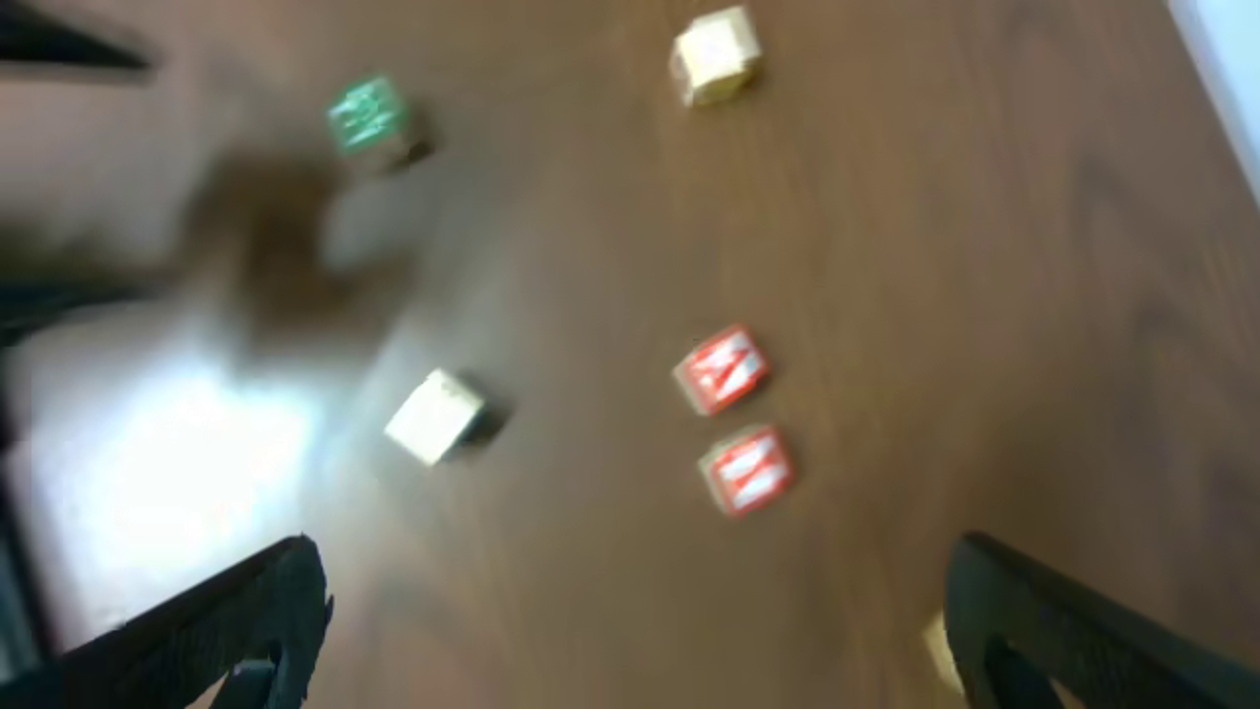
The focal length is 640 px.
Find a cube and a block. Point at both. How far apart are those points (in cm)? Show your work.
Cube: pixel (745, 465), depth: about 32.5 cm
Block: pixel (723, 367), depth: about 32.9 cm
Difference across the image: about 5.1 cm
Depth difference = 32.9 - 32.5 = 0.4 cm
Total distance = sqrt(difference across the image^2 + depth difference^2) = sqrt(5.1^2 + 0.4^2) = 5.1 cm
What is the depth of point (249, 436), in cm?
34.0
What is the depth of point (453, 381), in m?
0.348
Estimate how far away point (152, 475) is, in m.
0.335
